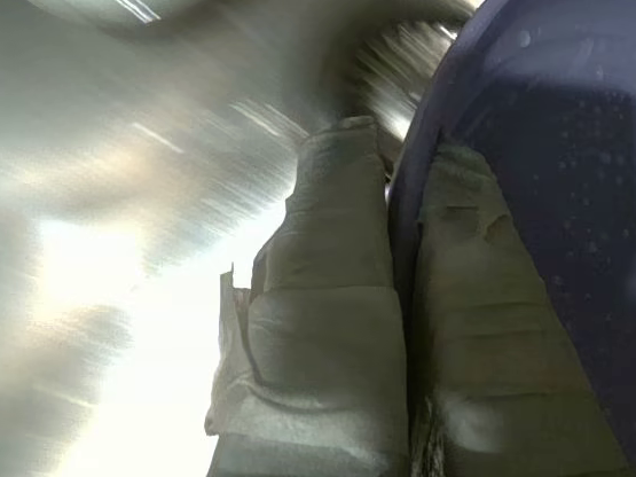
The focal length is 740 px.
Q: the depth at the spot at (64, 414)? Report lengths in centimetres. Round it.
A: About 31 cm
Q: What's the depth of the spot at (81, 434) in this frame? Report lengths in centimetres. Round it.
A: About 31 cm
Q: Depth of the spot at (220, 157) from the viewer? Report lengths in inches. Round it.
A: About 13 in
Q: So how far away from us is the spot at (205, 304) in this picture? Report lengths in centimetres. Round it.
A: About 32 cm
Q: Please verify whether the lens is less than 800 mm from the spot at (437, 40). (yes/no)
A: Yes
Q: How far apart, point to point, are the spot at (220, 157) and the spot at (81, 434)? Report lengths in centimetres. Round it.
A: About 13 cm
